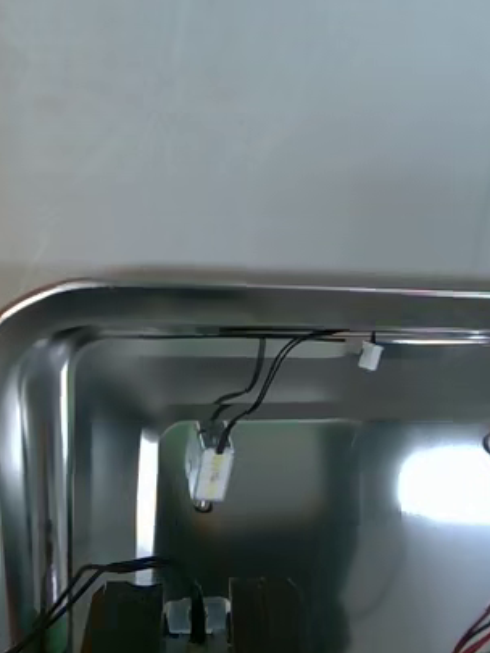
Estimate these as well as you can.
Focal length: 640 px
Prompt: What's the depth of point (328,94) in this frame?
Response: 17.8 cm

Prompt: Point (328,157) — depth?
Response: 18.5 cm

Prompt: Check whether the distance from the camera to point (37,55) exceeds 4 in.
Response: yep

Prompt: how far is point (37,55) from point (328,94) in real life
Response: 8.0 cm

